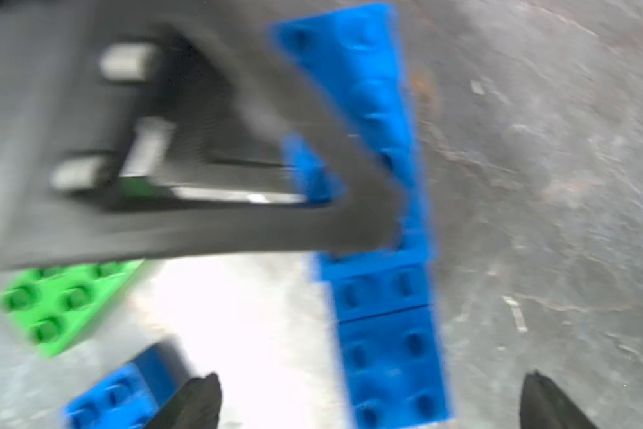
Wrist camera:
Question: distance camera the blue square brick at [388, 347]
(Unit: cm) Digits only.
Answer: 12.0

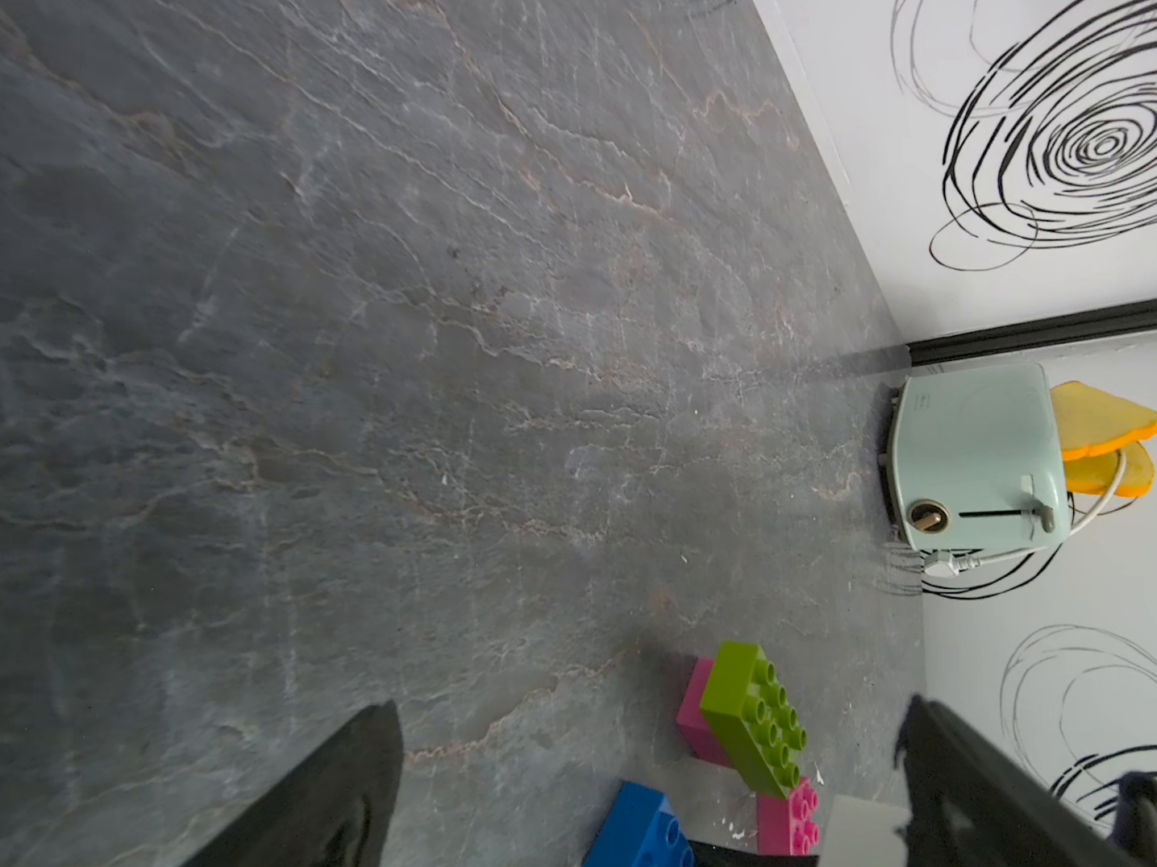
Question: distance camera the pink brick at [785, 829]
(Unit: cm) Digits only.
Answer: 28.4

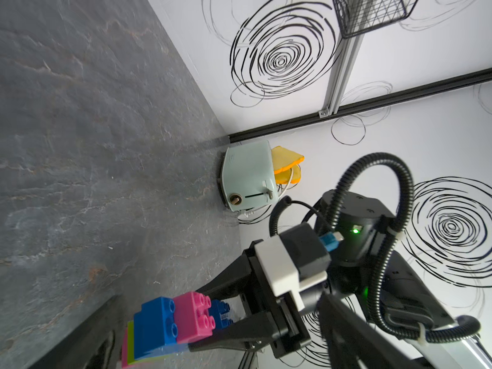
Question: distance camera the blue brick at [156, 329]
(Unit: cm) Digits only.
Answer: 15.7

